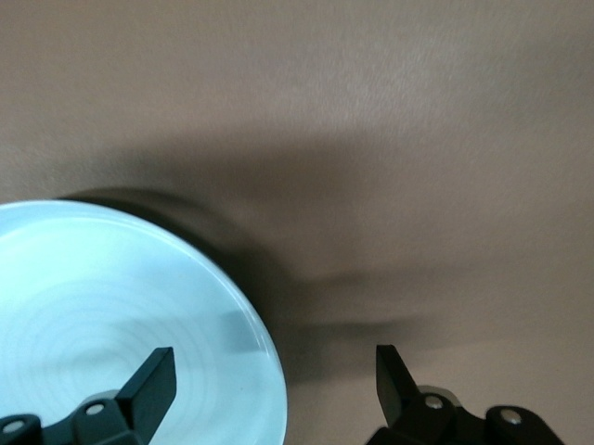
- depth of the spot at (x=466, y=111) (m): 0.142
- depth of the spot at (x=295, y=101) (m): 0.144
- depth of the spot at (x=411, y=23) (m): 0.136
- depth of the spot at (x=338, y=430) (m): 0.180
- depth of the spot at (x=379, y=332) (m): 0.167
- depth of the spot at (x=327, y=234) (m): 0.157
